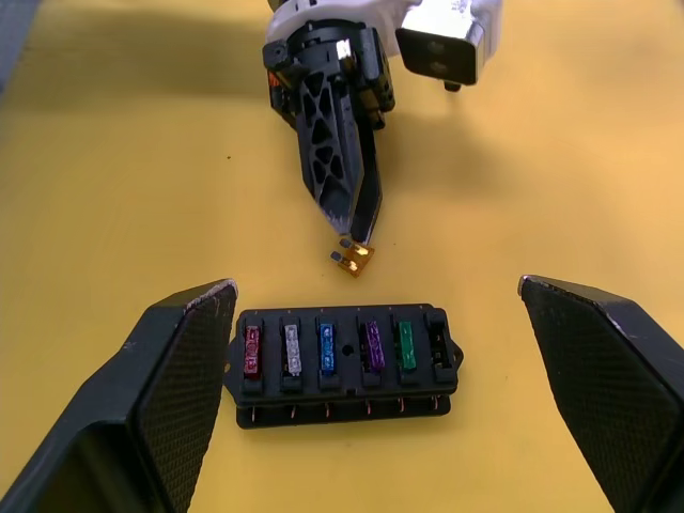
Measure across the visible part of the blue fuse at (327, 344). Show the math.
Actual size ≈ 2.0 cm
Edges: (327, 324), (327, 374)
Size in the image = 374 - 324 = 50 px
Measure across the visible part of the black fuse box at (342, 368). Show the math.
Actual size ≈ 4.8 cm
Edges: (340, 307), (345, 420)
Size in the image = √((345 - 340)² + (420 - 307)²) = 113 px
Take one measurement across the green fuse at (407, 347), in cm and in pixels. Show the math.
Actual size ≈ 2.0 cm
Edges: (405, 320), (409, 369)
Size in the image = √((409 - 405)² + (369 - 320)²) = 49 px
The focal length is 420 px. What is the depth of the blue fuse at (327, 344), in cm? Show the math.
Distance from the camera = focal length × actual size / size in the image = 420 × 2.0 / 50 = 16.8 cm
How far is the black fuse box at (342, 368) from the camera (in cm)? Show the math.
Distance from the camera = focal length × actual size / size in the image = 420 × 4.8 / 113 = 17.8 cm
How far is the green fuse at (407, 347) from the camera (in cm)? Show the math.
Distance from the camera = focal length × actual size / size in the image = 420 × 2.0 / 49 = 17.1 cm
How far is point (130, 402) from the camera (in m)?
0.057
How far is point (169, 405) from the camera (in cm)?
6.5
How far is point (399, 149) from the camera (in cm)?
24.9
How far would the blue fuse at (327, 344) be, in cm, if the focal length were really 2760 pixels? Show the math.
Distance from the camera = focal length × actual size / size in the image = 2760 × 2.0 / 50 = 110.4 cm
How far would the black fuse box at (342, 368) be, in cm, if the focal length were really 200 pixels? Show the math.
Distance from the camera = focal length × actual size / size in the image = 200 × 4.8 / 113 = 8.5 cm
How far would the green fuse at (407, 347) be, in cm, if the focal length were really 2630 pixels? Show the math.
Distance from the camera = focal length × actual size / size in the image = 2630 × 2.0 / 49 = 107.3 cm
